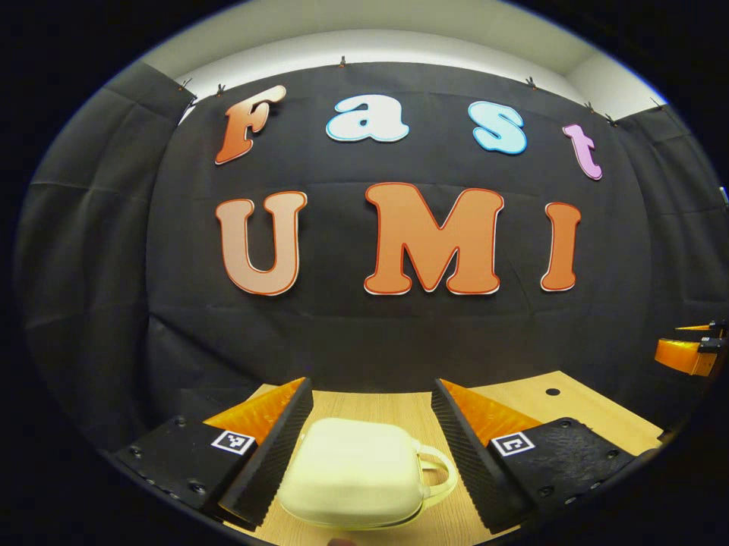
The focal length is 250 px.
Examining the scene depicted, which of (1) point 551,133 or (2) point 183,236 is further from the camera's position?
(2) point 183,236

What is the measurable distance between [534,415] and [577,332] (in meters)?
0.331

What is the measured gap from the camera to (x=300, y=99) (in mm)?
545

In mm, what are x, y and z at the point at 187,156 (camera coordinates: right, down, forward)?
(-665, -494, 622)

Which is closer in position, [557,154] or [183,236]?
[557,154]

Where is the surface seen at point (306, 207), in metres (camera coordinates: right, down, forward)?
(-0.155, -0.198, 0.611)

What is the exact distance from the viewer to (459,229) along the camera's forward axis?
1.902ft

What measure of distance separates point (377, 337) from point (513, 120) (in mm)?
830

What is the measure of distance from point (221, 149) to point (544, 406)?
4.119ft

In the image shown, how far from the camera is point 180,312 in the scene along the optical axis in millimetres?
713

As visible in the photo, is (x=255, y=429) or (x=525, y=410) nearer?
(x=255, y=429)

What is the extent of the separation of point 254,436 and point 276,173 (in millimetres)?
687

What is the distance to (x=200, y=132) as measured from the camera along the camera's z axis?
60.1 cm

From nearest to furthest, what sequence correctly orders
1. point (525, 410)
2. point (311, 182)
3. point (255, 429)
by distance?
point (255, 429) → point (525, 410) → point (311, 182)

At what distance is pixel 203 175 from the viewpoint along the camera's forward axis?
2.083 ft

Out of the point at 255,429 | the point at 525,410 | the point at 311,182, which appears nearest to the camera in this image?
the point at 255,429

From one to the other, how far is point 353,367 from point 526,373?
575 mm

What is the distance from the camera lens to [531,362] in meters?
0.589

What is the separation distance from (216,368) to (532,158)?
4.287 ft

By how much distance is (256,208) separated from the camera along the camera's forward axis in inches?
24.58

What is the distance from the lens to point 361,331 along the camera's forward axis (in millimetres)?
674

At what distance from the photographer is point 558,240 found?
48.5 cm

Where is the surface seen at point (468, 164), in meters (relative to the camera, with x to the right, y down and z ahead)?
(0.273, -0.331, 0.542)
